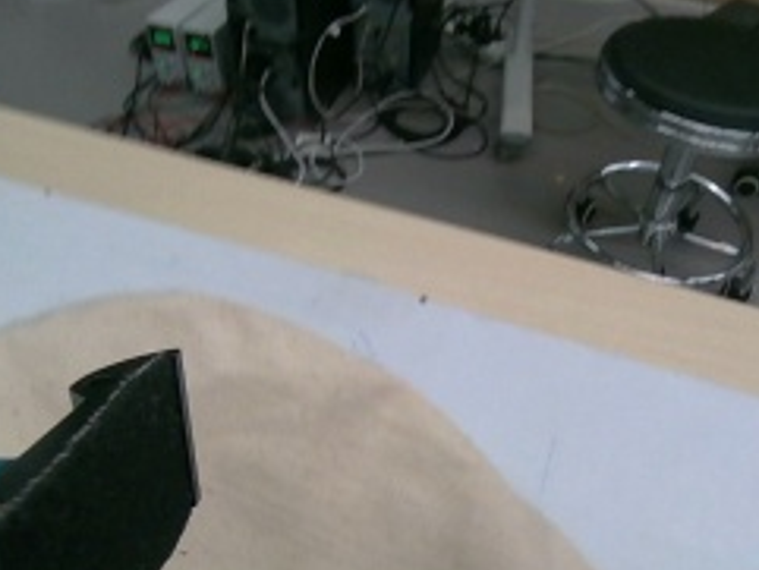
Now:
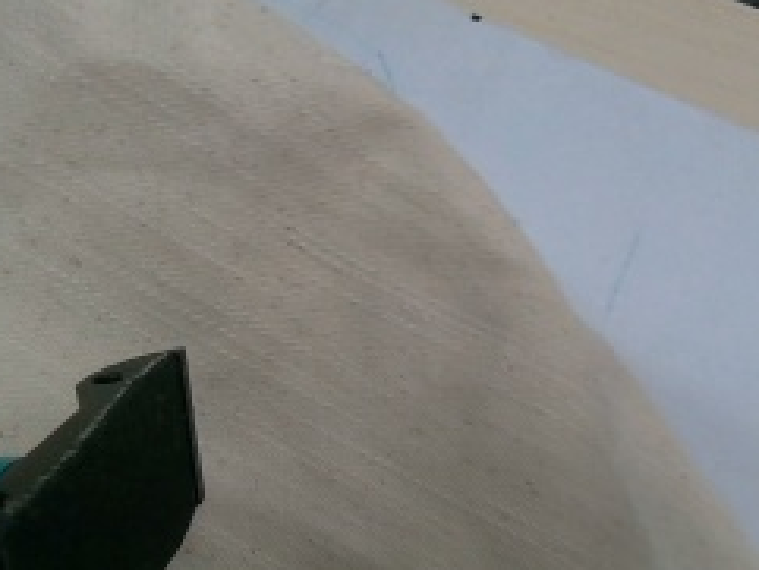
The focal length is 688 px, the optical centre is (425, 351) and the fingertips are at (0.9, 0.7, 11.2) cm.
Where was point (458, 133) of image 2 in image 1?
[420, 380]
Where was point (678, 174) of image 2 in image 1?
[578, 391]
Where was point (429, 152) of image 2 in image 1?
[413, 404]
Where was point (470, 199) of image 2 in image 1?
[440, 429]
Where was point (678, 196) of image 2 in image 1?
[580, 407]
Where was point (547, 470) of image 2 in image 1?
out of view
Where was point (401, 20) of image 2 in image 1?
[371, 306]
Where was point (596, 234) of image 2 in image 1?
[526, 438]
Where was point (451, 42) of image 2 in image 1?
[408, 317]
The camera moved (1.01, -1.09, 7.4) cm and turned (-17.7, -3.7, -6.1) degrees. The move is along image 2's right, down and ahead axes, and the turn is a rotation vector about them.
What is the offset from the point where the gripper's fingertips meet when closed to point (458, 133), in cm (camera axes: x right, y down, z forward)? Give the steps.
In image 1: (420, 380)
Lens distortion: small
Without the rotation = (420, 380) rotated by (17.7, 3.7, 6.1) degrees = (474, 165)
Parallax in y = 165 - 133 = 32 px
Pixels from centre = 165 - 351 = -186 px
Depth = (focal length * move down - pixels from centre * move ahead) / parallax = (688 * (-1.09) - (-186) * 7.4) / 32 = (-749.92 - (-1376.4)) / 32 = 626.48 / 32 = 19.6 cm
Right of the camera = (x - centre x) * depth / focal length = (458 - 425) * 19.6 / 688 = 0.9 cm
Down from the camera = (y - centre y) * depth / focal length = (133 - 351) * 19.6 / 688 = -6.2 cm
Offset = (right, down, depth) - fingertips = (0.9, -6.2, 19.6) - (0.9, 0.7, 11.2) = (0.0, -6.9, 8.4) cm
Between the fingers? no
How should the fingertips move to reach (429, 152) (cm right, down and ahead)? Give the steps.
In image 1: (413, 404)
Lens distortion: small, but there's too little parallax to triangulate reliably
Depth ≈ 11.8 cm
Right of the camera = (x - centre x) * depth / focal length = (429 - 425) * 11.8 / 688 = 0.1 cm
Down from the camera = (y - centre y) * depth / focal length = (152 - 351) * 11.8 / 688 = -3.4 cm
Offset = (right, down, depth) - fingertips = (0.1, -3.4, 11.8) - (0.9, 0.7, 11.2) = (-0.8, -4.1, 0.6) cm
Between the fingers? no
